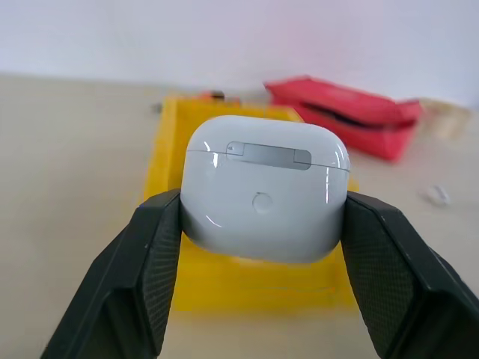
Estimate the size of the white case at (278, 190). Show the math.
True size ≈ 5.0 cm
Endpoints: (183, 179), (345, 199)
Size in pixels = √((345 - 183)² + (199 - 179)²) = 163 px
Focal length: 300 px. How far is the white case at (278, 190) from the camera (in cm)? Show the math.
Depth = focal length × true size / size in pixels = 300 × 5.0 / 163 = 9.2 cm
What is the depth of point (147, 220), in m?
0.074
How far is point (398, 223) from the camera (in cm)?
7.1
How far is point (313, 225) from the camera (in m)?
0.085
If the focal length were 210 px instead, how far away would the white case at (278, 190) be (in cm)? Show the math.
Depth = focal length × true size / size in pixels = 210 × 5.0 / 163 = 6.4 cm
